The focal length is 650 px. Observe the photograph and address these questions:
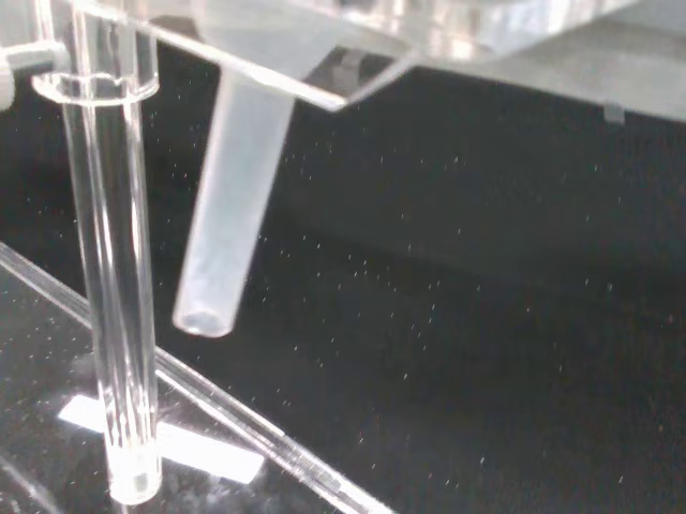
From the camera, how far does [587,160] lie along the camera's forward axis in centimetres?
51.3

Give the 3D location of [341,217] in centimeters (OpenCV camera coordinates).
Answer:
(-0.3, -2.5, 40.0)

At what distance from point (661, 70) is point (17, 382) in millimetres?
939

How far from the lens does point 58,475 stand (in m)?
0.228

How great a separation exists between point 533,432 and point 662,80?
82.6cm

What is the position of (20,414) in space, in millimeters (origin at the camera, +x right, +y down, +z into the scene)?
(-122, 59, 248)

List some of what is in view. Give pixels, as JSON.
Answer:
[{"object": "clear post", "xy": [110, 290]}]

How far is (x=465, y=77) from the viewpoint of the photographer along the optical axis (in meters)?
0.641

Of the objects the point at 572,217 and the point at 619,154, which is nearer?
the point at 572,217

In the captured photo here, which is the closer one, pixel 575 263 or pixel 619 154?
pixel 575 263

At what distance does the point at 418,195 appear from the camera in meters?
0.433

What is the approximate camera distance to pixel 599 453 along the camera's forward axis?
27.1 centimetres

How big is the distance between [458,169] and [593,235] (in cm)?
10.6

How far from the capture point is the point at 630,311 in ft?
1.165

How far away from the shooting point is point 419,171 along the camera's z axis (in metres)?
0.462

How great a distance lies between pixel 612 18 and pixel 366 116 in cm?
56.5

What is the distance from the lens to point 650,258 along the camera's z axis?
0.403 metres

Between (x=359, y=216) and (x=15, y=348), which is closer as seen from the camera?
(x=15, y=348)
